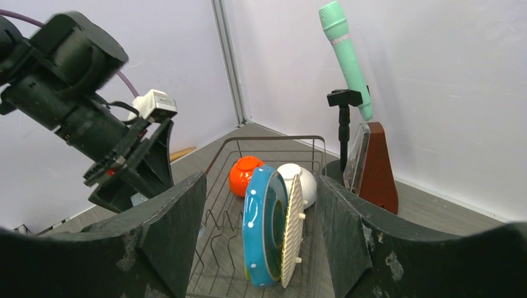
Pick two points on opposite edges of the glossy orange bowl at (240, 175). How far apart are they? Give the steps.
Physical span ≈ 9.7 cm
Opposite edges: (232, 191), (253, 156)
Apparent span = √((253 - 232)² + (191 - 156)²) = 41 px
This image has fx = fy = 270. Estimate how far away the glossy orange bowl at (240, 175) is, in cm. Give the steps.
Distance = focal length · physical span / apparent span = 270 · 9.7 / 41 = 63.9 cm
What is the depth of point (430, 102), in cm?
53.1
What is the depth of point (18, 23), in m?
0.572
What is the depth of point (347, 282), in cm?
9.6
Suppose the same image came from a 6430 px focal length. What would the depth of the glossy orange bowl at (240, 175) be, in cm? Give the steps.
Distance = focal length · physical span / apparent span = 6430 · 9.7 / 41 = 1521.2 cm
